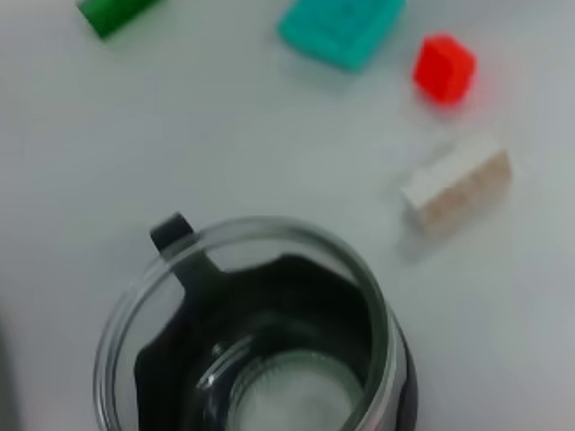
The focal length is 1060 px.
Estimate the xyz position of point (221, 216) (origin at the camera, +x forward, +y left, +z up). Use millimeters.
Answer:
(343, 21, 0)

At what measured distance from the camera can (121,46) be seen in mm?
400

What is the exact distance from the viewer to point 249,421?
11.85 inches

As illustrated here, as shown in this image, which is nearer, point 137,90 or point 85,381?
point 85,381

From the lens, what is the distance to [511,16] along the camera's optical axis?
350 mm

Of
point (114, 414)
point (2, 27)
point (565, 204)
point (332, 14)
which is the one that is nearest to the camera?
point (114, 414)

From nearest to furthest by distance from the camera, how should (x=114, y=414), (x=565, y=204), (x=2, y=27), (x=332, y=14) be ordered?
(x=114, y=414), (x=565, y=204), (x=332, y=14), (x=2, y=27)

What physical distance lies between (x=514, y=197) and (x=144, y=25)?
6.43 inches

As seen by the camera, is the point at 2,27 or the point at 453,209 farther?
the point at 2,27

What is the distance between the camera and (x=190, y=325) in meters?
0.295

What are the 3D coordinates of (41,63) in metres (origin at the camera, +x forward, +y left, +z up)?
(0.409, 0.095, 0.059)

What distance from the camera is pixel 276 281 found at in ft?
0.969

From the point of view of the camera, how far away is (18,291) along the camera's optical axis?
1.155ft

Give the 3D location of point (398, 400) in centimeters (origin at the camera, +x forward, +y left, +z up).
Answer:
(26.1, -2.7, -4.4)

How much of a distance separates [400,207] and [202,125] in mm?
81

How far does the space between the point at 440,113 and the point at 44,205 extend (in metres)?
0.139

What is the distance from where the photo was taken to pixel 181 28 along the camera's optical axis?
1.297 ft

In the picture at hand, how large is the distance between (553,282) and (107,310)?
0.136 metres

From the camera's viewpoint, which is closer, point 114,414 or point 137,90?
point 114,414

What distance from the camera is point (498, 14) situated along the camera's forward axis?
35.2cm

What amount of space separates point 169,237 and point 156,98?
9.1 centimetres

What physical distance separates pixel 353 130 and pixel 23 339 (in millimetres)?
125

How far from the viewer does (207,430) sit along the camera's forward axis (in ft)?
0.962
